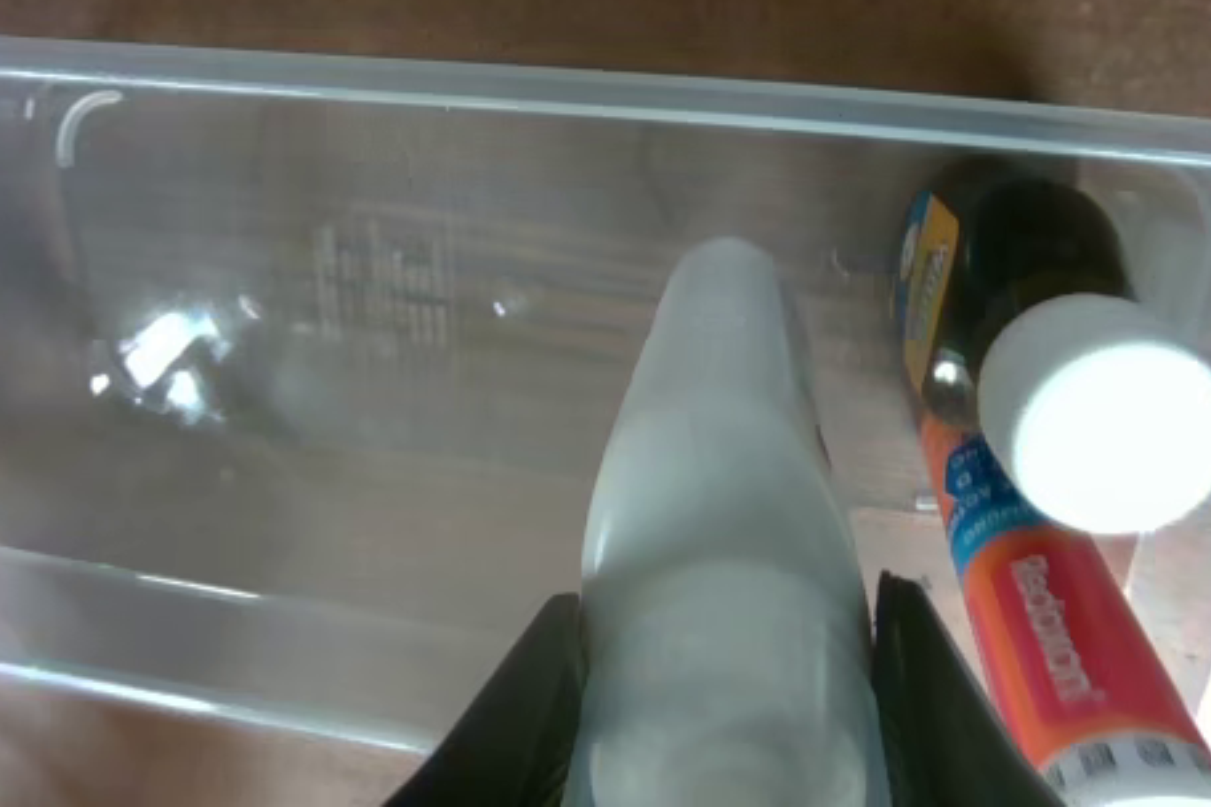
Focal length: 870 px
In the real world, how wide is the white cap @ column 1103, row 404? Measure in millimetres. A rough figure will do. 34 mm
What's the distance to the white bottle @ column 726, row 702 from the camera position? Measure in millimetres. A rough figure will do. 75 mm
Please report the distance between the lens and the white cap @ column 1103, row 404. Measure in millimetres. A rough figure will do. 112 mm
